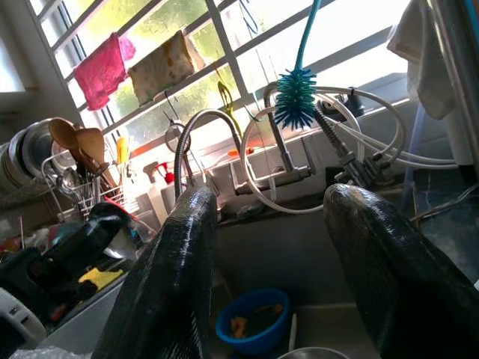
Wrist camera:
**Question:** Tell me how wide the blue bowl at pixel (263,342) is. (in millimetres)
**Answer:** 154mm.

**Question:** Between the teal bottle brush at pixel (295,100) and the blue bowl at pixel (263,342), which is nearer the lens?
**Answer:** The teal bottle brush.

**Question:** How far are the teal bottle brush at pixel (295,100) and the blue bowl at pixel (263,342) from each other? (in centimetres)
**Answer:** 44.3cm.

